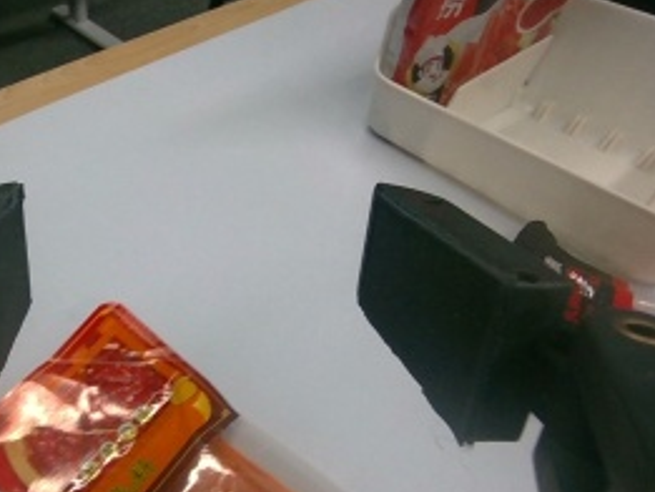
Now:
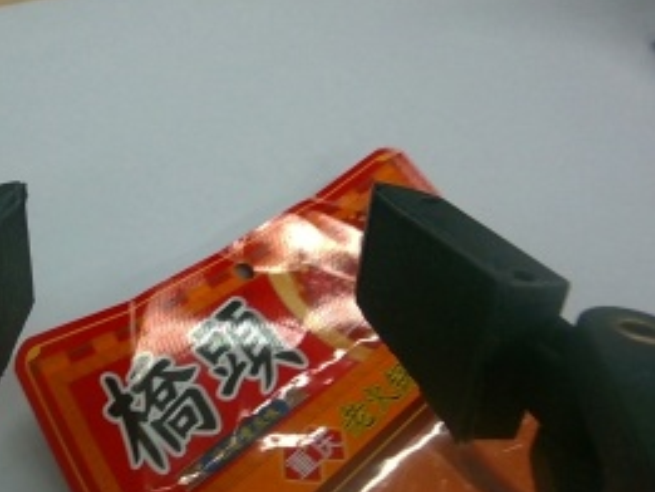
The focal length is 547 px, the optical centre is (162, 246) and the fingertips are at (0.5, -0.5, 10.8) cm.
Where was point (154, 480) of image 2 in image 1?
out of view
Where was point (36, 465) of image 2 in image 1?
out of view
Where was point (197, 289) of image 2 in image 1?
out of view
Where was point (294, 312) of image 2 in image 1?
[22, 478]
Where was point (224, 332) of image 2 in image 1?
out of view
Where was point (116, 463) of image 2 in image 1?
out of view
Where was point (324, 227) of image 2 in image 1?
[56, 387]
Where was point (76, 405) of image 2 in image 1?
out of view
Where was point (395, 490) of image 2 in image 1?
out of view
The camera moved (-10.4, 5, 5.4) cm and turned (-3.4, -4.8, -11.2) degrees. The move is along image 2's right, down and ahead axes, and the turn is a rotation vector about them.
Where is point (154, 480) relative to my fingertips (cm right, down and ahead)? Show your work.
In image 1: out of view, so can't triangulate
Estimated depth ≈ 15.0 cm
Right of the camera = (x − centre x) × depth ÷ focal length = (154 − 162) × 15.0 ÷ 547 = -0.2 cm
Down from the camera = (y − centre y) × depth ÷ focal length = (480 − 246) × 15.0 ÷ 547 = 6.4 cm
From the fingertips = (right, down, depth) − fingertips = (-0.2, 6.4, 15.0) − (0.5, -0.5, 10.8) = (-0.7, 6.9, 4.2) cm
Between the fingers? no
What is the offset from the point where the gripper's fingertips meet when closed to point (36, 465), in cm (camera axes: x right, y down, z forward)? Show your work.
In image 1: out of view, so can't triangulate
Estimated depth ≈ 15.6 cm
Right of the camera = (x − centre x) × depth ÷ focal length = (36 − 162) × 15.6 ÷ 547 = -3.6 cm
Down from the camera = (y − centre y) × depth ÷ focal length = (465 − 246) × 15.6 ÷ 547 = 6.2 cm
From the fingertips = (right, down, depth) − fingertips = (-3.6, 6.2, 15.6) − (0.5, -0.5, 10.8) = (-4.1, 6.7, 4.8) cm
Between the fingers? no
